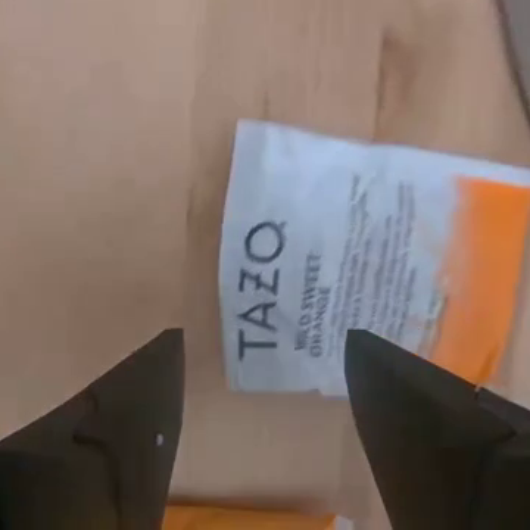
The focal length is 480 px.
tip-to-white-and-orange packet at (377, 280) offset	right: 2.9 cm, up: 0.9 cm and forward: 1.9 cm
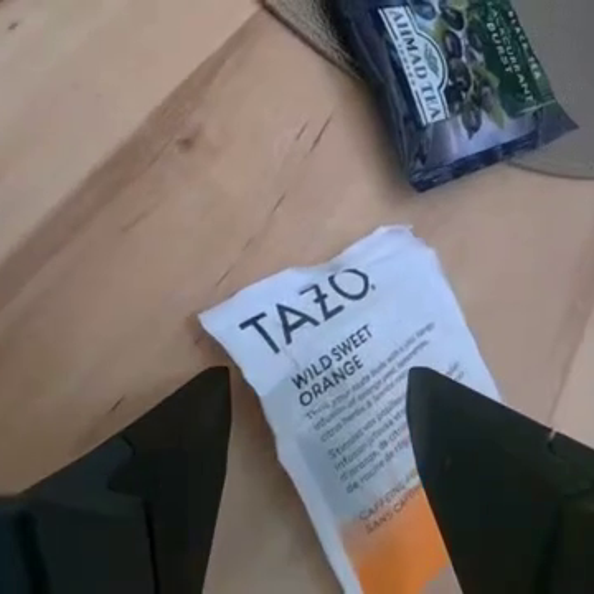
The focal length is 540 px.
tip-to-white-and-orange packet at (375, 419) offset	right: 1.4 cm, down: 1.2 cm and forward: 1.0 cm
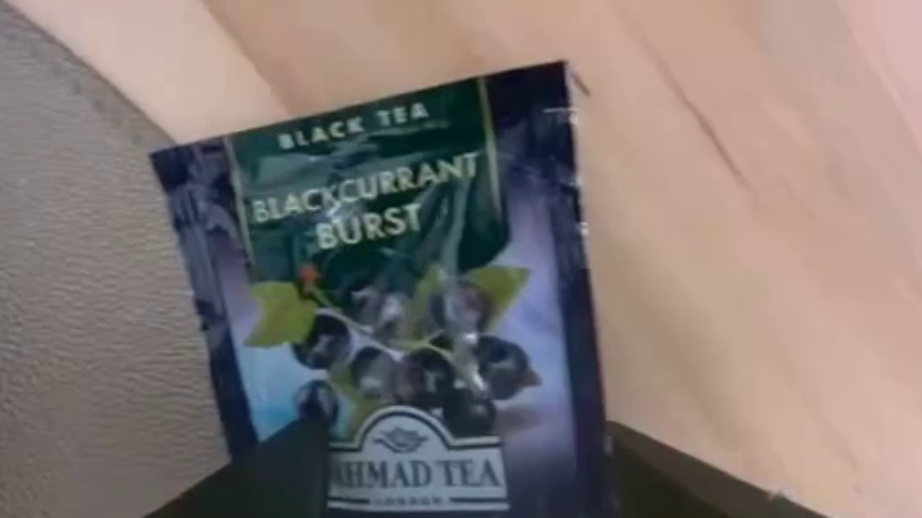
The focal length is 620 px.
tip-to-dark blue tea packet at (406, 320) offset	left: 1.0 cm, up: 2.8 cm and back: 1.4 cm
